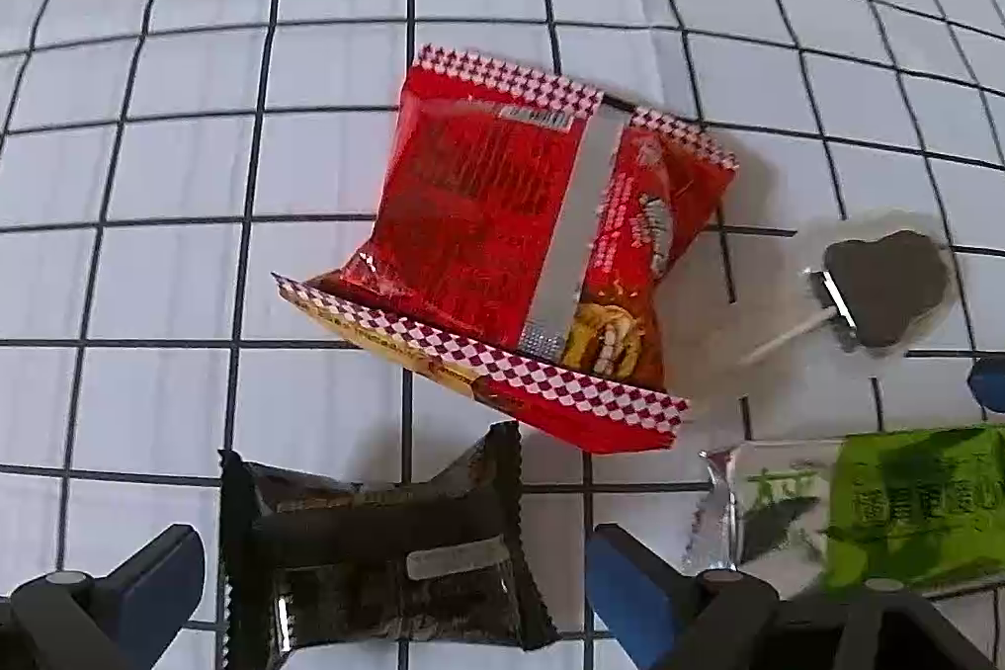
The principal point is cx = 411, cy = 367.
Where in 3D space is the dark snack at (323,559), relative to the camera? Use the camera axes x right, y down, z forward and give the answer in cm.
(-1.6, 4.3, 15.6)
